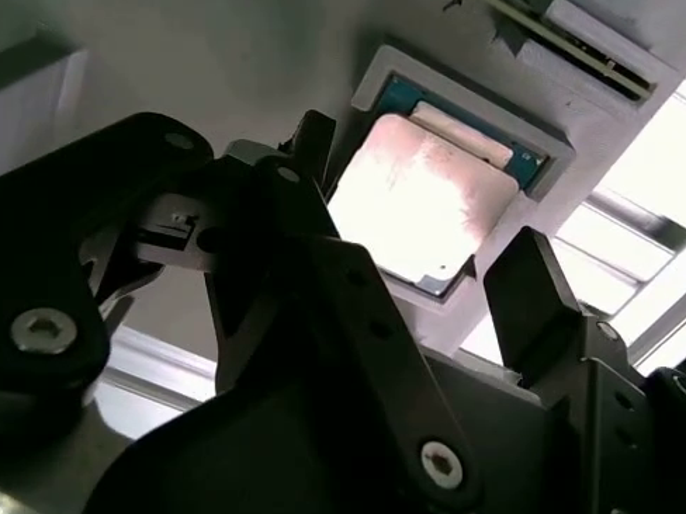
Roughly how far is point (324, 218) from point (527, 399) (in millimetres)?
50

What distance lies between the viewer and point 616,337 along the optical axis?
0.122m

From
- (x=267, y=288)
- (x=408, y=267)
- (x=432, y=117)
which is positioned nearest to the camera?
(x=267, y=288)

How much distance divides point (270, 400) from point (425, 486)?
23 mm

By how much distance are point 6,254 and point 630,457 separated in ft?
0.299

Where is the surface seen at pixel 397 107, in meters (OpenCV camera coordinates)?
(0.014, -0.038, 0.138)

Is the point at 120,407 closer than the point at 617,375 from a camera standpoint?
No

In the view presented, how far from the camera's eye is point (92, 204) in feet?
0.287

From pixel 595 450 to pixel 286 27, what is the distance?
0.386ft

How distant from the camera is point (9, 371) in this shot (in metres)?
0.061

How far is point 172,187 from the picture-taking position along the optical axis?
103mm

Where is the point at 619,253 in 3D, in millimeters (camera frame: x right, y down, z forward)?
(91, -1, 177)

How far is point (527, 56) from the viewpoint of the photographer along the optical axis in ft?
0.378

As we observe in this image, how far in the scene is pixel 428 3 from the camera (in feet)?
0.437

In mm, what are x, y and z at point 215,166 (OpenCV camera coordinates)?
(-26, -19, 116)

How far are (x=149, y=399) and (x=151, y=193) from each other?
6.42 inches

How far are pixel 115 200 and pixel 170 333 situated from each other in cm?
12.5

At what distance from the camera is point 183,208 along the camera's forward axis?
10.8 cm

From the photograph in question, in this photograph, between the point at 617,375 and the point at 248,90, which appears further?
the point at 248,90

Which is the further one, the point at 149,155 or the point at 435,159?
the point at 435,159

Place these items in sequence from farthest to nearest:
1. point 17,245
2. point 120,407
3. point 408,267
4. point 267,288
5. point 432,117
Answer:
1. point 120,407
2. point 408,267
3. point 432,117
4. point 267,288
5. point 17,245

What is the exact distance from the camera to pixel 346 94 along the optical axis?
5.87 inches

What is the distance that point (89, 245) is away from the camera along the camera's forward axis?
8.5cm
